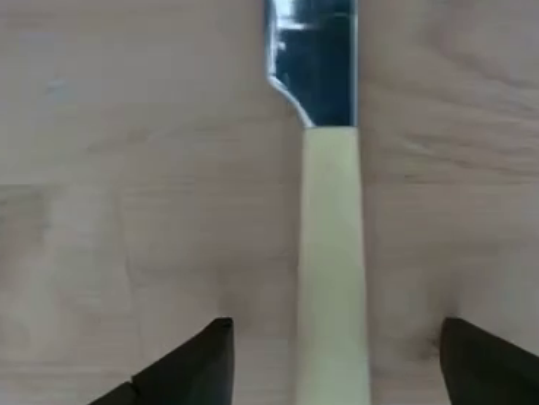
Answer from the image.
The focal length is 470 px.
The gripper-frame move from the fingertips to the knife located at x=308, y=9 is 0.7 cm to the left, 6.8 cm up and 0.3 cm back.
